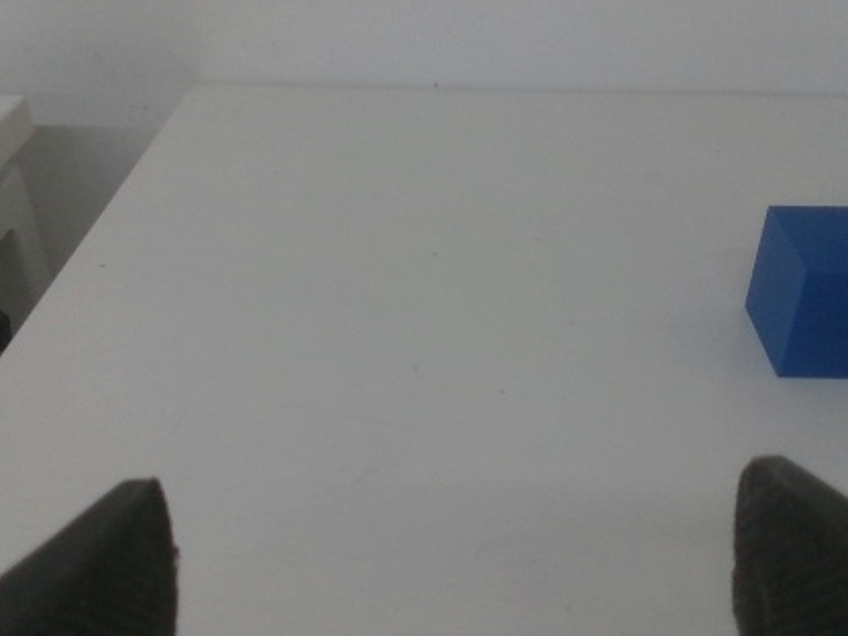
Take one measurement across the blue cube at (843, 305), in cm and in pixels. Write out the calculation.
True size ≈ 6.8 cm
Edges: (841, 378), (847, 206)
Size in the image = √((847 − 841)² + (378 − 206)²) = 172 px
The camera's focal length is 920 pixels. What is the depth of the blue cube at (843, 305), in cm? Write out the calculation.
Depth = focal length × true size ÷ size in the image = 920 × 6.8 ÷ 172 = 36.4 cm
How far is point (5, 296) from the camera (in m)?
0.63
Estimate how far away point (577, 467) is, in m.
0.32
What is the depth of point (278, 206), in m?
0.48
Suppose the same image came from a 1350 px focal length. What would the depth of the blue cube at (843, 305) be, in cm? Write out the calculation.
Depth = focal length × true size ÷ size in the image = 1350 × 6.8 ÷ 172 = 53.4 cm
